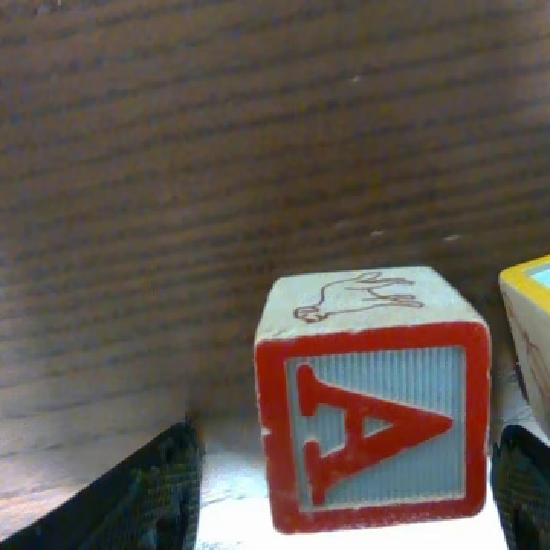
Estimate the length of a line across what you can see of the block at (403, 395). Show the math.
True size ~ 2.9 cm
Endpoints: (259, 406), (488, 389)
Size in the image = sqrt((488 - 259)**2 + (406 - 389)**2) = 230 px
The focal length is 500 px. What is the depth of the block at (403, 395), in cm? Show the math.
Depth = focal length * true size / size in the image = 500 * 2.9 / 230 = 6.3 cm
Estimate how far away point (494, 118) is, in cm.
8.4
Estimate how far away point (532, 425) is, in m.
0.099
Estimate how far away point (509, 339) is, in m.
0.094
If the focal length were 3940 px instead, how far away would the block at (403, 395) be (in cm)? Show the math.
Depth = focal length * true size / size in the image = 3940 * 2.9 / 230 = 49.7 cm
